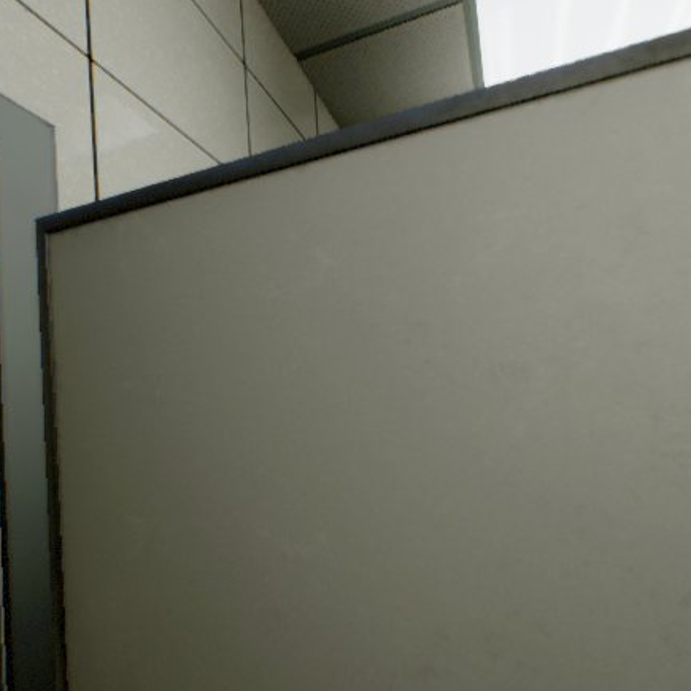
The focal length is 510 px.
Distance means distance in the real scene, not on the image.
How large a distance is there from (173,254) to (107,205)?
0.60 feet

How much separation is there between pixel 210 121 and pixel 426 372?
1.42m

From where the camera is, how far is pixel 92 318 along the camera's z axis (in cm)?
93

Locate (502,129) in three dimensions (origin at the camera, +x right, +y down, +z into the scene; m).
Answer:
(0.20, -0.28, 0.74)

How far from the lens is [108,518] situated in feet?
2.87

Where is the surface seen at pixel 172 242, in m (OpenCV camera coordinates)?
(-0.31, -0.18, 0.89)

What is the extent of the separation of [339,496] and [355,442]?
86 millimetres

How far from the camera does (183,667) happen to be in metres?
0.80

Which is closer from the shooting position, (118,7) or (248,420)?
(248,420)

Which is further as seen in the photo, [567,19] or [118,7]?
[567,19]

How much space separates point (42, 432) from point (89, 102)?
0.80 meters

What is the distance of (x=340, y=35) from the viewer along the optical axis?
2531 mm

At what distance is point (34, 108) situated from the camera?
3.46 feet

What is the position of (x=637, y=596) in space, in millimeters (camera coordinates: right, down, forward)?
(351, 307, 626)

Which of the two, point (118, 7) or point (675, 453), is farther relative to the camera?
point (118, 7)

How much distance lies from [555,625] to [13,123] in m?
1.25

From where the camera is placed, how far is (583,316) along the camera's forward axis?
0.68m

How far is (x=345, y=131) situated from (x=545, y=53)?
2523 millimetres

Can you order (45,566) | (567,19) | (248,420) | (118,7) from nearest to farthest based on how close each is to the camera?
1. (248,420)
2. (45,566)
3. (118,7)
4. (567,19)

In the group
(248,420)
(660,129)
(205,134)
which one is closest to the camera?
(660,129)

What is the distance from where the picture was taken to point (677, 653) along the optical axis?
607 millimetres

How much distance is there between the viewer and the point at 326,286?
79cm

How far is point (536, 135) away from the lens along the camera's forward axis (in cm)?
73
